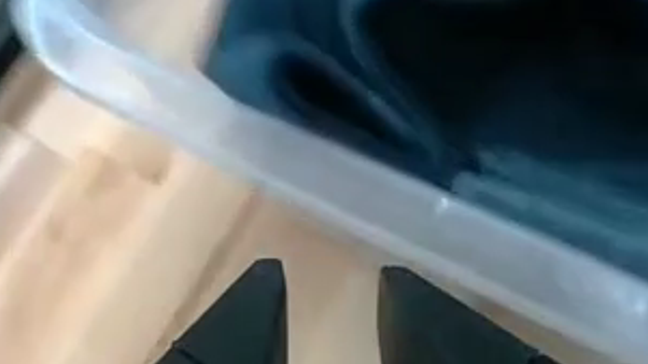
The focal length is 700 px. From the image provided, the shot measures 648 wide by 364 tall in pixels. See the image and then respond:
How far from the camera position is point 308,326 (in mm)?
264

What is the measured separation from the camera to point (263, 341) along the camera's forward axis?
0.077 m

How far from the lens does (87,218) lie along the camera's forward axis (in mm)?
291

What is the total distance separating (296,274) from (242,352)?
0.649ft

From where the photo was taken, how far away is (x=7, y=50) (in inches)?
12.58

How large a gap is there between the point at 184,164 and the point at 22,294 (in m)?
0.086

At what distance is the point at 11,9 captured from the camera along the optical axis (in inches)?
12.49

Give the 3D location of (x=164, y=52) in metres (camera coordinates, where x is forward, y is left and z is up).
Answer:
(0.314, 0.073, 0.059)

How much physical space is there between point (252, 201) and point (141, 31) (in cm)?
10.3

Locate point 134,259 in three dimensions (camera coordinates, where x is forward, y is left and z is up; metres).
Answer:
(0.282, 0.078, -0.032)

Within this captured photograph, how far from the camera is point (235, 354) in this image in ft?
0.242

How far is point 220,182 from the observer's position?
0.946 ft

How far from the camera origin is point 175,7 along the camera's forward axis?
0.322m

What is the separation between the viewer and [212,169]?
291 millimetres

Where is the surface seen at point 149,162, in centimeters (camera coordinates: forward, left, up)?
(29.6, 7.6, 0.8)
